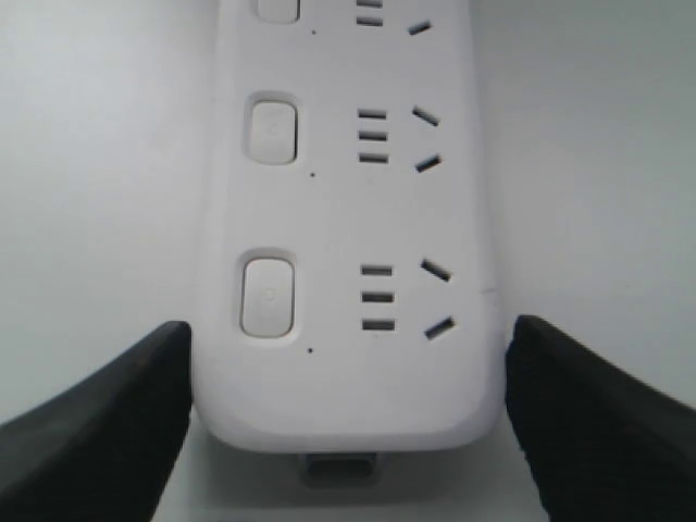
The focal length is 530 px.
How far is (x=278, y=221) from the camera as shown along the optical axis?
0.12 metres

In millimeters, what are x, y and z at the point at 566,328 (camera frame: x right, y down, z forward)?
(64, 27, 158)

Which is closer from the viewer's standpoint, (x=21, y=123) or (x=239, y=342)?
(x=239, y=342)

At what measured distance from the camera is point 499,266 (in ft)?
0.53

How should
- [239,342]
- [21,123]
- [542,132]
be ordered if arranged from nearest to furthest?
[239,342], [21,123], [542,132]

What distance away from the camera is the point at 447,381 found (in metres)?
0.12

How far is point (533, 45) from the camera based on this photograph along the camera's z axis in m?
0.19

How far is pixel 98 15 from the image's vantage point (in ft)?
0.55

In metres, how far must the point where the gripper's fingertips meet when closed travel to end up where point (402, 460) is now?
0.04

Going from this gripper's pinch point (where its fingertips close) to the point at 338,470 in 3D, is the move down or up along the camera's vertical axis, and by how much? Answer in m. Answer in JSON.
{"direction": "down", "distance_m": 0.025}

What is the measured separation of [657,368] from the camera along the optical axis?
0.519ft

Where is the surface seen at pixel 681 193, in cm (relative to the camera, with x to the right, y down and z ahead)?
(11.1, -1.4, 17.9)

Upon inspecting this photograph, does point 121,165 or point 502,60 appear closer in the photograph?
point 121,165

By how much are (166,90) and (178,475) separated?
124 mm

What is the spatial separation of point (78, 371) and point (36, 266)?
30mm

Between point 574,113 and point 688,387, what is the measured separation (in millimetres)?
92

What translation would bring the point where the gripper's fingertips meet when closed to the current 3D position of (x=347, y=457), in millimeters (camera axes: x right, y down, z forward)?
(-1, 21, 9)

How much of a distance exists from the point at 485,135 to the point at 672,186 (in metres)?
0.07

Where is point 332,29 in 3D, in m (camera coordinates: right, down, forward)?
(-0.004, -0.055, 0.144)

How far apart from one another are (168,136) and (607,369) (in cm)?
12.8

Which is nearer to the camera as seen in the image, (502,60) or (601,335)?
(601,335)

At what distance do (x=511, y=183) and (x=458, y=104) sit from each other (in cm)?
4.1

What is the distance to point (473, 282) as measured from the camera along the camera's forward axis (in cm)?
12.7

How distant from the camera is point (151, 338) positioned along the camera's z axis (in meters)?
0.11

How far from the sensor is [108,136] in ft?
0.51

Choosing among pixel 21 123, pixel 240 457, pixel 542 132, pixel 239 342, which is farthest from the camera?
pixel 542 132

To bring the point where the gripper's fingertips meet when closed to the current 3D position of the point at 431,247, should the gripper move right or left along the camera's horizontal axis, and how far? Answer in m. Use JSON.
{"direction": "right", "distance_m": 0.019}
